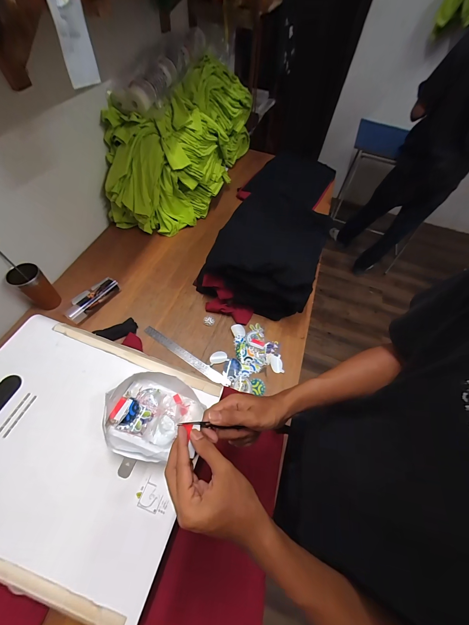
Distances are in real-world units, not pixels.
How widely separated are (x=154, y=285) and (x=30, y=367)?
438mm

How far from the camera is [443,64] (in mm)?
1094

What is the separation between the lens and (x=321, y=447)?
0.379 meters

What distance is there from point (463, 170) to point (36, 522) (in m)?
2.226

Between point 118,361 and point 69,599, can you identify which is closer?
point 69,599

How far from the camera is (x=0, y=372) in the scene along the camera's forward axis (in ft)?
1.716

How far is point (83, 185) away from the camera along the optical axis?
90.9cm

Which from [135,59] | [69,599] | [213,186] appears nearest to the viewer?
[69,599]

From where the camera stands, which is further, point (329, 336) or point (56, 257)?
point (329, 336)

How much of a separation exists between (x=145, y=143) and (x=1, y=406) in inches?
34.56

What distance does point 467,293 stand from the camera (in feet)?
0.892

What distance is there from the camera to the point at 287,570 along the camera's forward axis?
0.253m

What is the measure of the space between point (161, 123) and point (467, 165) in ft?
5.394

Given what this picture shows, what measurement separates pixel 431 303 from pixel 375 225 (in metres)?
2.163

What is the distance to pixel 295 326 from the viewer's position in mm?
850

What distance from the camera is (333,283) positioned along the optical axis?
80.67 inches

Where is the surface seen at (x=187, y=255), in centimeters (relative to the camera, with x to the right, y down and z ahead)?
(-19.0, -23.0, 97.8)

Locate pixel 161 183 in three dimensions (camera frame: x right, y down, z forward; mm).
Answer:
(-278, -490, 926)

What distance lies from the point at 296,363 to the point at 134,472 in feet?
1.715

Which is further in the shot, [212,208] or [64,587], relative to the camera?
[212,208]

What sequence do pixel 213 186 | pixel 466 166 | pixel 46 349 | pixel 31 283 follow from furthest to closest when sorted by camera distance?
pixel 466 166, pixel 213 186, pixel 31 283, pixel 46 349

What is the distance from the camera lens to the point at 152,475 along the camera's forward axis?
458mm

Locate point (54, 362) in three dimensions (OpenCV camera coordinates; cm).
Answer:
(-40.6, 11.3, 54.8)
